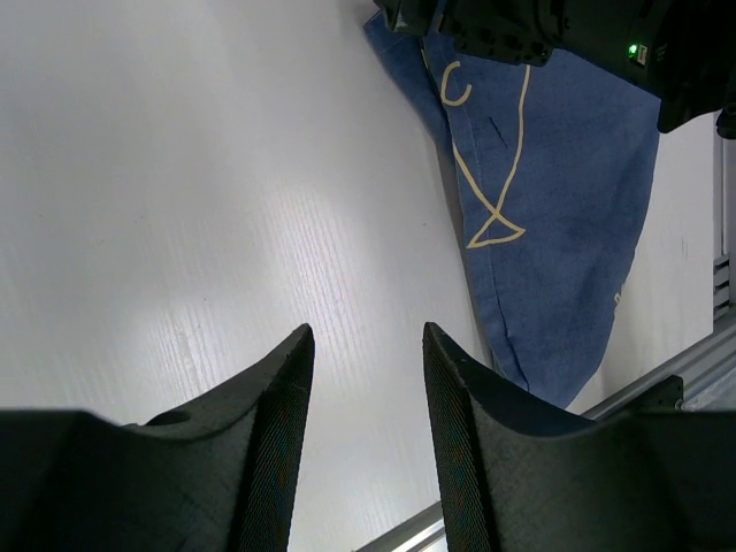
Work out whether the spot at pixel [101, 184] or the spot at pixel [266, 227] is the more distant one.
Answer:
The spot at pixel [266, 227] lies farther out.
Compare the depth of the spot at pixel [161, 115] and the spot at pixel [289, 443]. Which is farther?
Answer:
the spot at pixel [161, 115]
between the spot at pixel [454, 169] and the spot at pixel [158, 176] which is further from camera
Answer:
The spot at pixel [454, 169], by depth.
